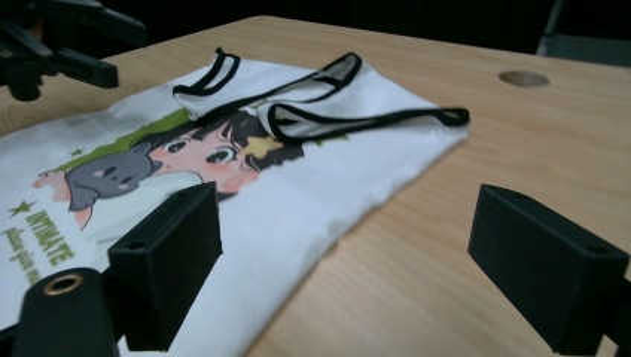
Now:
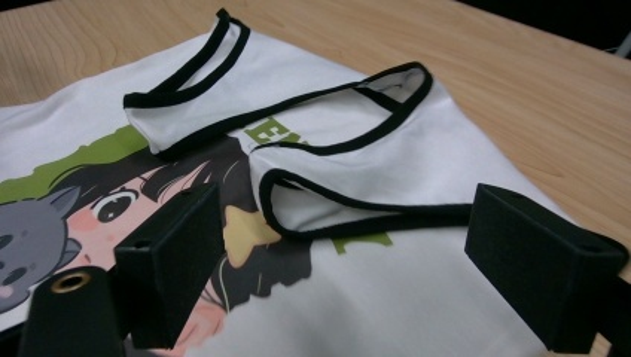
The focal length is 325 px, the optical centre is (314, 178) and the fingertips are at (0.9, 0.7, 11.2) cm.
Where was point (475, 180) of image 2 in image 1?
[394, 104]
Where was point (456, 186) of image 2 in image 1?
[384, 108]
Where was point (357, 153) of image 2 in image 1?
[322, 101]
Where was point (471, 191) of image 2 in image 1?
[392, 108]
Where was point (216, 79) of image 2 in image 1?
[224, 83]
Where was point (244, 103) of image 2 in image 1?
[245, 94]
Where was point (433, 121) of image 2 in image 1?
[365, 82]
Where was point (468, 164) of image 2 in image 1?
[389, 98]
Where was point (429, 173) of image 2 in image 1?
[367, 104]
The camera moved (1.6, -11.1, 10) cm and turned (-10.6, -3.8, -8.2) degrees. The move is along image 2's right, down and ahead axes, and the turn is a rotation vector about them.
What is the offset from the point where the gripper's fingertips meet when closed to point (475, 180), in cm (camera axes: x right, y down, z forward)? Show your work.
Match in image 1: (394, 104)
Lens distortion: small
With the camera's turn undone = (394, 104) rotated by (10.6, 3.8, 8.2) degrees = (438, 50)
Parallax in y = 50 - 180 = -130 px
Pixels from centre = 50 - 178 = -128 px
Depth = (focal length * move down - pixels from centre * move ahead) / parallax = (325 * (-11.1) - (-128) * 10) / (-130) = (-3607.5 - (-1280)) / (-130) = -2327.5 / (-130) = 17.9 cm
Right of the camera = (x - centre x) * depth / focal length = (475 - 314) * 17.9 / 325 = 8.9 cm
Down from the camera = (y - centre y) * depth / focal length = (180 - 178) * 17.9 / 325 = 0.1 cm
Offset = (right, down, depth) - fingertips = (8.9, 0.1, 17.9) - (0.9, 0.7, 11.2) = (8.0, -0.6, 6.7) cm
Between the fingers? no
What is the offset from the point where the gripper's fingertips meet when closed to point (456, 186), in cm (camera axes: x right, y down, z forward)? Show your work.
Match in image 1: (384, 108)
Lens distortion: small
With the camera's turn undone = (384, 108) rotated by (10.6, 3.8, 8.2) degrees = (426, 53)
Parallax in y = 53 - 186 = -133 px
Pixels from centre = 53 - 178 = -125 px
Depth = (focal length * move down - pixels from centre * move ahead) / parallax = (325 * (-11.1) - (-125) * 10) / (-133) = (-3607.5 - (-1250)) / (-133) = -2357.5 / (-133) = 17.7 cm
Right of the camera = (x - centre x) * depth / focal length = (456 - 314) * 17.7 / 325 = 7.7 cm
Down from the camera = (y - centre y) * depth / focal length = (186 - 178) * 17.7 / 325 = 0.4 cm
Offset = (right, down, depth) - fingertips = (7.7, 0.4, 17.7) - (0.9, 0.7, 11.2) = (6.8, -0.3, 6.5) cm
Between the fingers? no
